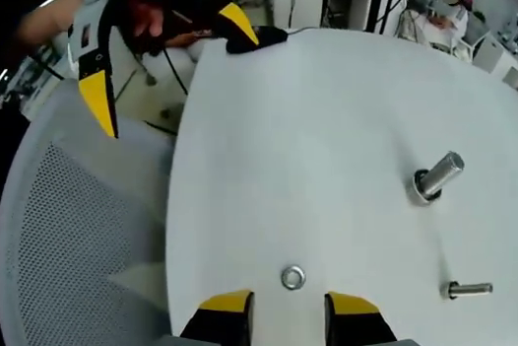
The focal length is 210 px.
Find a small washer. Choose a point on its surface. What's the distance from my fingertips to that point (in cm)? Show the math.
Where the fingertips would meet: pixel (286, 299), depth ≈ 12.5 cm
Small washer: pixel (293, 277), depth ≈ 15.7 cm
Forward = object depth − fingertip depth = 15.7 − 12.5 = 3.2 cm
Right of the fingertips ≈ 0.7 cm
Down from the fingertips ≈ -0.4 cm
Total distance = √(forward² + right² + down²) = √(3.2² + 0.7² + (-0.4)²) = 3.3 cm
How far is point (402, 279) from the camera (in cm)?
15.0
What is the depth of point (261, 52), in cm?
27.2
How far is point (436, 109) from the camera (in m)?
0.220
